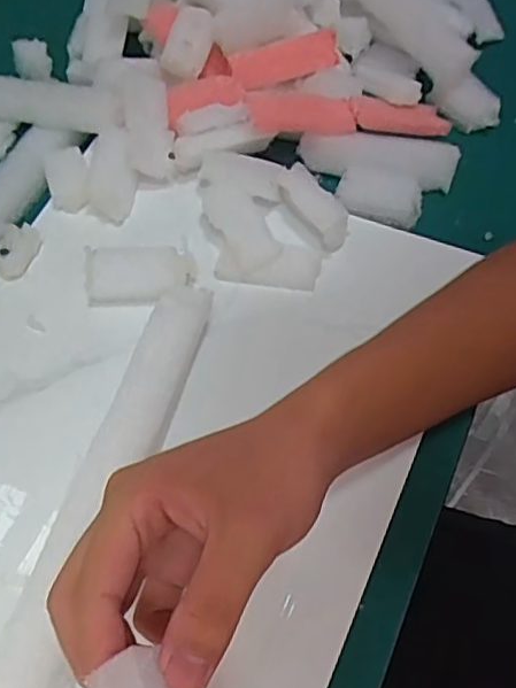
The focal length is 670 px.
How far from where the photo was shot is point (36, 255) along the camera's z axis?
18.09 inches

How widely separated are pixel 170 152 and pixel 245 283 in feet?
0.367

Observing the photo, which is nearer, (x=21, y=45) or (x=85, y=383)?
(x=85, y=383)

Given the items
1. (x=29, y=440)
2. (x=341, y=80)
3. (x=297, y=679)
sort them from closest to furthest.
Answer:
(x=297, y=679) → (x=29, y=440) → (x=341, y=80)

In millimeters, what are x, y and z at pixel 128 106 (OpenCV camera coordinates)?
(-88, -160, 472)

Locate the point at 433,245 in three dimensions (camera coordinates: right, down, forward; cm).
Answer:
(11.6, -6.4, 44.8)

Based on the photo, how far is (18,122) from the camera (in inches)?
19.91

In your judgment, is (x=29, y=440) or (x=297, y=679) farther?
(x=29, y=440)

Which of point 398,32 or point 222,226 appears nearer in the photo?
point 222,226

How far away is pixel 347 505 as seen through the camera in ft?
1.163

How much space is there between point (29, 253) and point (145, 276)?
0.088 meters

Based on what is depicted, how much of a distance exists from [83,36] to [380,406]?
15.21 inches

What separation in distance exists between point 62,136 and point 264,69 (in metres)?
0.151

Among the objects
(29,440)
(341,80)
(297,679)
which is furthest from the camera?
(341,80)

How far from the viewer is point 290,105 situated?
467mm

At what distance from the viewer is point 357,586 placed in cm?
34.7

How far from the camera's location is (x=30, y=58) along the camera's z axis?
1.735 feet

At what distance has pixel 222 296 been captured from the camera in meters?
0.440

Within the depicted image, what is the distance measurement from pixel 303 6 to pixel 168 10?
99 mm

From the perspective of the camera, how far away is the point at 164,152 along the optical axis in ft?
1.561

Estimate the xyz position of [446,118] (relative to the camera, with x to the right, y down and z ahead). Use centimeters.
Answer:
(13.7, -16.1, 49.7)

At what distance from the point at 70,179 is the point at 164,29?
13.3cm

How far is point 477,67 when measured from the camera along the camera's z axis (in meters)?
0.485
